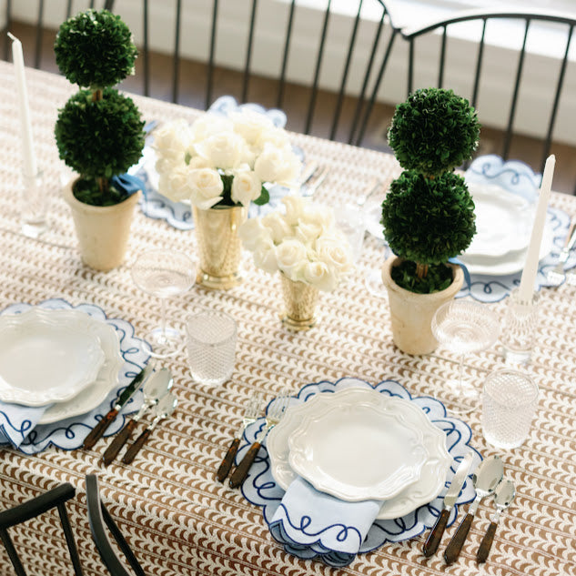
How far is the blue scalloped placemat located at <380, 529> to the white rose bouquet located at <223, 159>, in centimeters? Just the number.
62.1
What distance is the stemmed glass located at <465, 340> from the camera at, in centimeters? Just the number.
193.2
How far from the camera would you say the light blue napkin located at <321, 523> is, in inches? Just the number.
67.1
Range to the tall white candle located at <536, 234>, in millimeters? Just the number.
1932
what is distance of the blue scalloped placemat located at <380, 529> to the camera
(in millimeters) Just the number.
1729
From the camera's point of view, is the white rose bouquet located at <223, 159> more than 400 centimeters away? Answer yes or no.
No.
